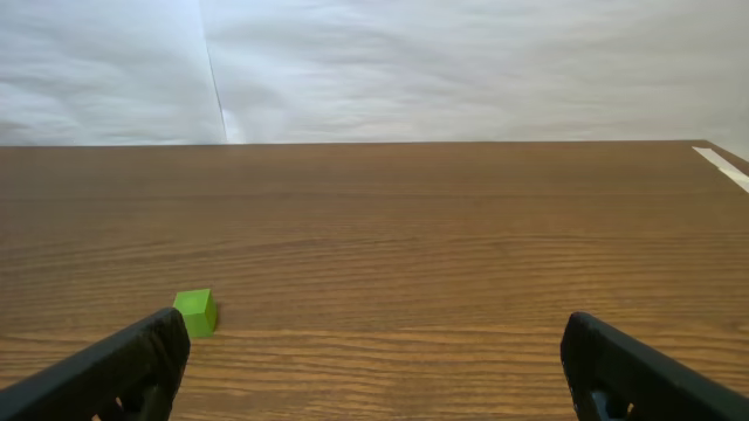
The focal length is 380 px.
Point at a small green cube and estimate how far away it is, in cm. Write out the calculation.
Position in the image: (193, 302)
Endpoints: (194, 290), (194, 336)
Size in the image = 336 - 290 = 46 px
Real size: about 3.6 cm
Distance = focal length * real size / size in the image = 380 * 3.6 / 46 = 29.7 cm
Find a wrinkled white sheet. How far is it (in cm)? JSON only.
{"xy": [342, 70], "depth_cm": 56.3}
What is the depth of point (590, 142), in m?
0.628
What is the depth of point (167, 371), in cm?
8.9
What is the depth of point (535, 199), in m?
0.478
